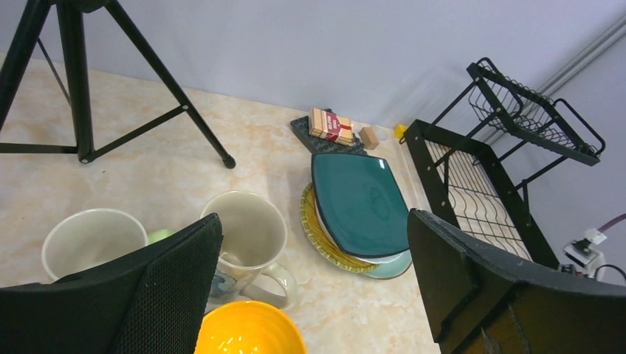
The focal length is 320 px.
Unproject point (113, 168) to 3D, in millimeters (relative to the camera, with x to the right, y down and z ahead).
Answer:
(-294, -12, 453)

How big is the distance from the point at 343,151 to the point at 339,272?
26.3 centimetres

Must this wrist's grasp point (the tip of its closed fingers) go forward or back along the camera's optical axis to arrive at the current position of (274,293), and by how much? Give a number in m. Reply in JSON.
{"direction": "forward", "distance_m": 0.224}

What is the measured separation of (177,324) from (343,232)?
1.226 feet

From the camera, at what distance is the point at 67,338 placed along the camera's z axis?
57 millimetres

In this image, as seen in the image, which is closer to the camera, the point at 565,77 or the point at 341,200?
the point at 341,200

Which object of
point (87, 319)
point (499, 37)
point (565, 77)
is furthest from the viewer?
point (565, 77)

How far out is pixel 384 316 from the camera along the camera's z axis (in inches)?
19.71

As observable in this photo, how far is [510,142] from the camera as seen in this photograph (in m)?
0.941

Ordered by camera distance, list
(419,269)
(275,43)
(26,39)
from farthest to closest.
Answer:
(275,43)
(26,39)
(419,269)

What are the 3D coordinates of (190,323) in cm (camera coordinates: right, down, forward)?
(-4.5, 5.1, 11.0)

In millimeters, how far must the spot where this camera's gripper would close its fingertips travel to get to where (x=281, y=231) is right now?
212

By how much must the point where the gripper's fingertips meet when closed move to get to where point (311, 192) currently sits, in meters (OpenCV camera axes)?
(-0.011, 0.007, 0.390)

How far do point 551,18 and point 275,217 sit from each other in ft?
2.493

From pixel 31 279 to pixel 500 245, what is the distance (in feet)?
2.679

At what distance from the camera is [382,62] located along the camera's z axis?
0.679m

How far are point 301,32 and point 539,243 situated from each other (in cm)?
69.7

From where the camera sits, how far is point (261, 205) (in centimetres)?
36.6

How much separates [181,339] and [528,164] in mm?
1012

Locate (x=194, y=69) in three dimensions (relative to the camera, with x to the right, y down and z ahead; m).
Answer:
(-0.230, -0.200, 0.590)

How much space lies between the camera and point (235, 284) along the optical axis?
334 millimetres

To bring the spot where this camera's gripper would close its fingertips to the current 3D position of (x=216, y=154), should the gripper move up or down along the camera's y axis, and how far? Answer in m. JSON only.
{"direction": "up", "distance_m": 0.058}

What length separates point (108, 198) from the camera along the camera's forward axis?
0.425 metres

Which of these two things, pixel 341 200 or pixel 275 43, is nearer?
pixel 341 200

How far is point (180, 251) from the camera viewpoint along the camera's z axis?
0.103 m

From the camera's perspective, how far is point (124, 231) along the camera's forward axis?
1.101ft

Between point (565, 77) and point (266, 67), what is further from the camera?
point (565, 77)
